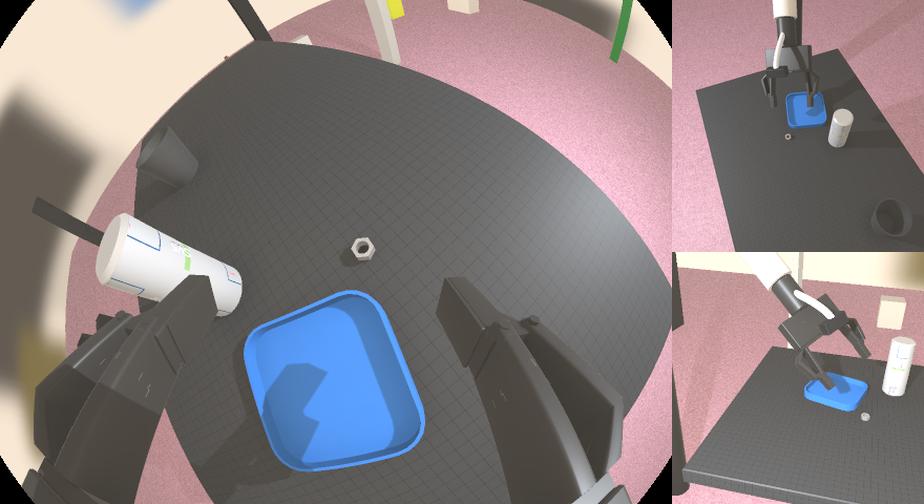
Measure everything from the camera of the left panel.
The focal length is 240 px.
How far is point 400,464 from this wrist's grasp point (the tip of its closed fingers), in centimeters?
15.1

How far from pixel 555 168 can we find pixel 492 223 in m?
0.105

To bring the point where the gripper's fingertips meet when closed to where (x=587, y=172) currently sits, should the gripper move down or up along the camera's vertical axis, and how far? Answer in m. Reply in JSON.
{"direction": "up", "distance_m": 0.402}

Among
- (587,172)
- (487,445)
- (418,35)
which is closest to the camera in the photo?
(487,445)

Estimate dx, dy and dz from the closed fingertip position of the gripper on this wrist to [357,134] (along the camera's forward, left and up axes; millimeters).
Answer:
(148, -29, 151)

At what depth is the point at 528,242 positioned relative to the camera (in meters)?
0.154

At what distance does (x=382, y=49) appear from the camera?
4.064 feet

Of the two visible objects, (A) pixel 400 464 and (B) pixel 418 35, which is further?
(B) pixel 418 35

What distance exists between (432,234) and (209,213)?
0.266 m

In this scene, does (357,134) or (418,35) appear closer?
(357,134)

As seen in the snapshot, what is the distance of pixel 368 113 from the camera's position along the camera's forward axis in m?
0.257

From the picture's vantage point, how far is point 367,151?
23.6 cm

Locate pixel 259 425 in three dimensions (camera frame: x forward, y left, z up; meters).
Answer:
(0.173, 0.068, -0.154)

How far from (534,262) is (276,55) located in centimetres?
63.5

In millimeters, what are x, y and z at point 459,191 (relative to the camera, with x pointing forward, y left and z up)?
(189, -107, 52)

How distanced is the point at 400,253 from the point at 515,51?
2.201 metres

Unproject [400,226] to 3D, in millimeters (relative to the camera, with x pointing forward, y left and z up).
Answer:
(197, -53, 21)

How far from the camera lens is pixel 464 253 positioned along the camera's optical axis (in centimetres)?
17.1

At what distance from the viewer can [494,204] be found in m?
0.175

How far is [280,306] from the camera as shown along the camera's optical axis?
0.207 m

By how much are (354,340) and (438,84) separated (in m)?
0.312

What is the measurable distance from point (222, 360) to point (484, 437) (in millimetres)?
240

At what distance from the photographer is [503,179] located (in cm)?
17.8

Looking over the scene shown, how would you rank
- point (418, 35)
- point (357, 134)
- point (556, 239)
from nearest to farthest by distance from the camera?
point (556, 239)
point (357, 134)
point (418, 35)

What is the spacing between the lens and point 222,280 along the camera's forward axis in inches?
7.78

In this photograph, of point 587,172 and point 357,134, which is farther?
point 587,172
